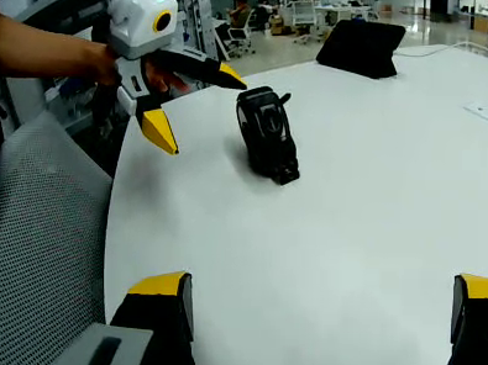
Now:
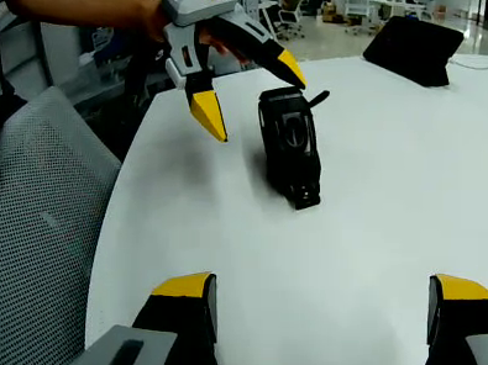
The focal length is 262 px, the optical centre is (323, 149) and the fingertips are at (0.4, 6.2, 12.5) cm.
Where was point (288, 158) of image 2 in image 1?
[269, 144]
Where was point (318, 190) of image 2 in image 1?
[296, 166]
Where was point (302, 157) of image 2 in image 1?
[280, 140]
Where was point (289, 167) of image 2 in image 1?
[272, 149]
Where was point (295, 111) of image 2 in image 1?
[270, 103]
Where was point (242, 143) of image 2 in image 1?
[222, 140]
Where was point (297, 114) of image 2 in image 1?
[271, 105]
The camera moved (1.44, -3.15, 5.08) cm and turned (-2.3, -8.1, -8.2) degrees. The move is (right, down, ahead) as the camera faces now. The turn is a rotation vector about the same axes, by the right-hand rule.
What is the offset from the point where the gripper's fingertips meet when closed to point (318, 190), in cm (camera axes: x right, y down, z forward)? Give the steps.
Same point in image 1: (296, 166)
Lens distortion: small
Corrected for the turn = (296, 166) rotated by (2.3, 8.1, 8.2) degrees = (332, 154)
Shift in y = 154 − 190 = -36 px
Pixels from centre = 154 − 149 = 5 px
Depth = (focal length × move down − pixels from centre × move ahead) / shift = (262 × (-3.15) − 5 × 5.08) / (-36) = (-825.3 − 25.4) / (-36) = -850.7 / (-36) = 23.6 cm
Right of the camera = (x − centre x) × depth / focal length = (318 − 323) × 23.6 / 262 = -0.5 cm
Down from the camera = (y − centre y) × depth / focal length = (190 − 149) × 23.6 / 262 = 3.7 cm
From the fingertips = (right, down, depth) − fingertips = (-0.5, 3.7, 23.6) − (0.4, 6.2, 12.5) = (-0.9, -2.5, 11.1) cm
Between the fingers? no
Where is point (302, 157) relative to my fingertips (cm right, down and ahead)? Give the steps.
Same point in image 1: (280, 140)
Lens distortion: small
Corrected for the turn = (280, 140) rotated by (2.3, 8.1, 8.2) degrees = (320, 126)
Shift in y = 126 − 157 = -31 px
Pixels from centre = 126 − 149 = -23 px
Depth = (focal length × move down − pixels from centre × move ahead) / shift = (262 × (-3.15) − (-23) × 5.08) / (-31) = (-825.3 − (-116.84)) / (-31) = -708.46 / (-31) = 22.9 cm
Right of the camera = (x − centre x) × depth / focal length = (302 − 323) × 22.9 / 262 = -1.8 cm
Down from the camera = (y − centre y) × depth / focal length = (157 − 149) × 22.9 / 262 = 0.7 cm
From the fingertips = (right, down, depth) − fingertips = (-1.8, 0.7, 22.9) − (0.4, 6.2, 12.5) = (-2.2, -5.5, 10.4) cm
Between the fingers? no
